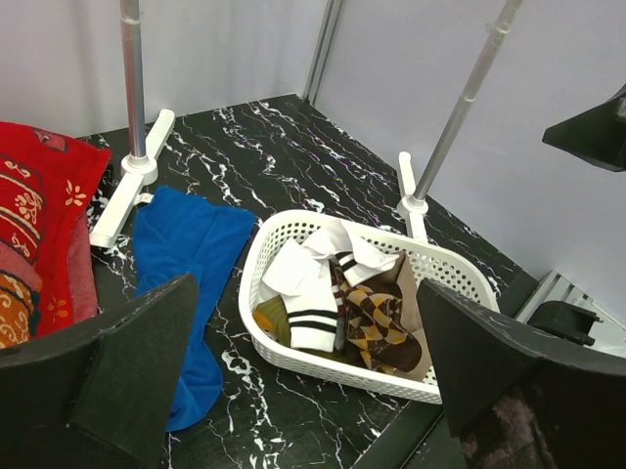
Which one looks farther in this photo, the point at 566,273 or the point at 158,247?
the point at 566,273

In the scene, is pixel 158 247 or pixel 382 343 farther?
pixel 158 247

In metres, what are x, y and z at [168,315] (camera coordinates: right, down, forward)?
(-0.046, 0.024, 0.120)

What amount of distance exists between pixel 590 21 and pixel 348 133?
505 millimetres

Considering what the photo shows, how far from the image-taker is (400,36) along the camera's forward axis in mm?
812

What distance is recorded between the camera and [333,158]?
84.7 cm

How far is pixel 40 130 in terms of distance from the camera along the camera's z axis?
1.770 feet

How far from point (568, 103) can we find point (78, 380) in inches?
31.31

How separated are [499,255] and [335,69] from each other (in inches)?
23.40

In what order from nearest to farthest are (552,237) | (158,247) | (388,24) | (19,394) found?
(19,394) < (158,247) < (552,237) < (388,24)

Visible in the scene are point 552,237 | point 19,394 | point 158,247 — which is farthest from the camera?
point 552,237

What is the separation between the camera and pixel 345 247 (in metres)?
0.57

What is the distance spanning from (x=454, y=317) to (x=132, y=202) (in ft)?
1.93

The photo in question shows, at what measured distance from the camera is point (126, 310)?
0.10 meters

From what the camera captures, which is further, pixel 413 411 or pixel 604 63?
pixel 604 63

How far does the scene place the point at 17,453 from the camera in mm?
63

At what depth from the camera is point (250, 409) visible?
0.45 metres

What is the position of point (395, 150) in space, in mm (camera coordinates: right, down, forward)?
(198, -213, 930)

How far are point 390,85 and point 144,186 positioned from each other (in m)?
0.58

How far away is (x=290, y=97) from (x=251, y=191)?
16.04 inches

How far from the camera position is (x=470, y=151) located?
2.634 feet

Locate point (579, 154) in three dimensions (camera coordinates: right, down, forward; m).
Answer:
(0.238, -0.075, 0.339)

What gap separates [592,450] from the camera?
0.213 ft
